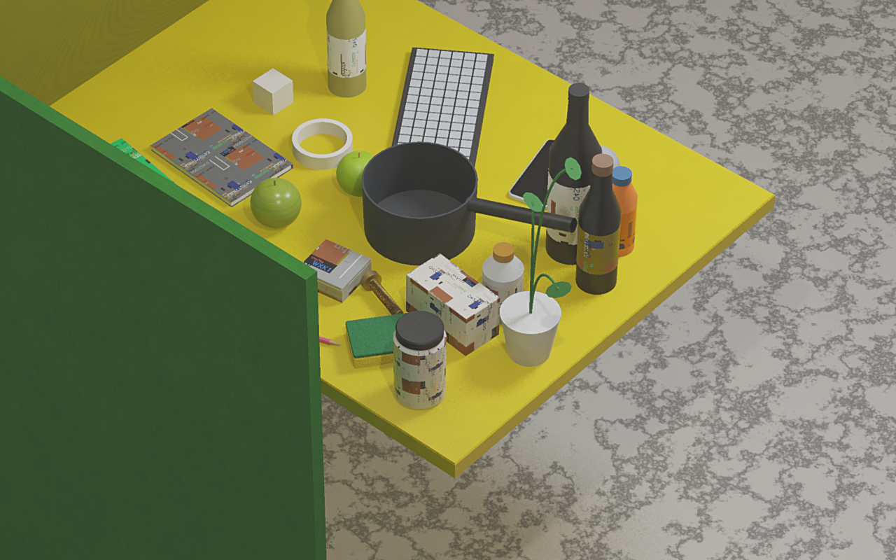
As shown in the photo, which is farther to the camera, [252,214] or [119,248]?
[252,214]

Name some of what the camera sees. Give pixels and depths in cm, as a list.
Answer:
- bottle [598, 232]: 416.7 cm

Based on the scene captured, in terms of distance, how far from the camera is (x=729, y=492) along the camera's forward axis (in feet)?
16.098

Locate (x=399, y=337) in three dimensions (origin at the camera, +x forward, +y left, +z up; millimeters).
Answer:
(4003, 66, -78)

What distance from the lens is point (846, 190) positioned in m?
5.460

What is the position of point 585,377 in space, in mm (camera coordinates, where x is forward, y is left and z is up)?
(5100, -238, -169)

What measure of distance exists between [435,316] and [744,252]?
1421mm

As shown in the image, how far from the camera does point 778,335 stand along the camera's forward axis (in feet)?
16.990

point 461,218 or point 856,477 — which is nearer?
point 461,218

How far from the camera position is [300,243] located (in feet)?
14.195

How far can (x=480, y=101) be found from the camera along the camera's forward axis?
4542 millimetres

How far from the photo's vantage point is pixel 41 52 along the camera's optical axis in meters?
4.473

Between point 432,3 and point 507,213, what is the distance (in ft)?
5.572

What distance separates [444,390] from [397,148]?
1.441 ft

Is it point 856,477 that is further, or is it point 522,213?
point 856,477

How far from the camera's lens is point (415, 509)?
4.875 m

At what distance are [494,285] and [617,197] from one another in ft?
0.767

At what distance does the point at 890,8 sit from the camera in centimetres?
585.7
